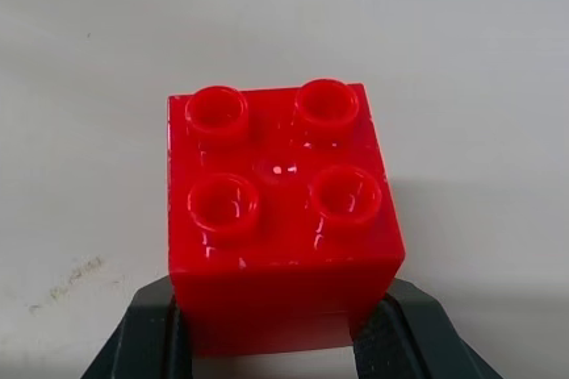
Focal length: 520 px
is the red cube thinner than 7 cm across
Answer in JSON.
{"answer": true}
If I'm looking through this camera, how far away is the red cube (centimeters)? Answer in JSON.
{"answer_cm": 7.0}
